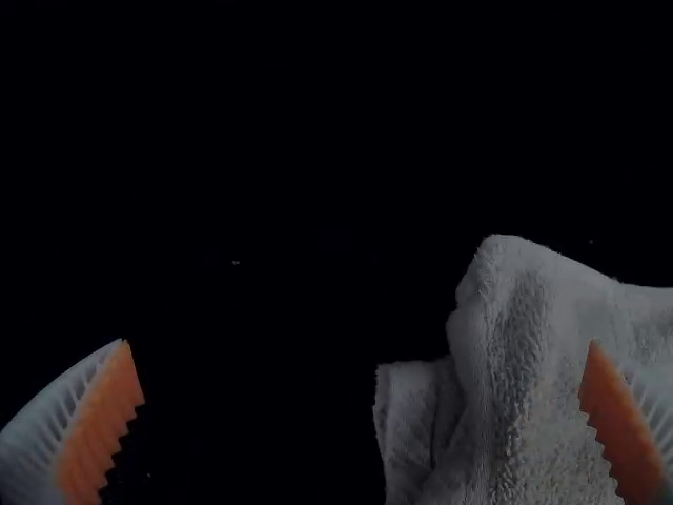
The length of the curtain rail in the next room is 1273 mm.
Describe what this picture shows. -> A crumpled pale grey or white fluffy cloth lies on a black surface, with two orange-padded gripper fingers at the lower corners.
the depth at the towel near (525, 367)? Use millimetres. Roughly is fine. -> Roughly 158 mm
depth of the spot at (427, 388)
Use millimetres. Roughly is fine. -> Roughly 160 mm
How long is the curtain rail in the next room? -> The curtain rail is 1273 mm long.
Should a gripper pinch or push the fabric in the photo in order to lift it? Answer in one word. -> Pinch
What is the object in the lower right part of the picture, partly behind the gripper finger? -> It is a crumpled, fluffy towel.
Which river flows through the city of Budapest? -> The Danube
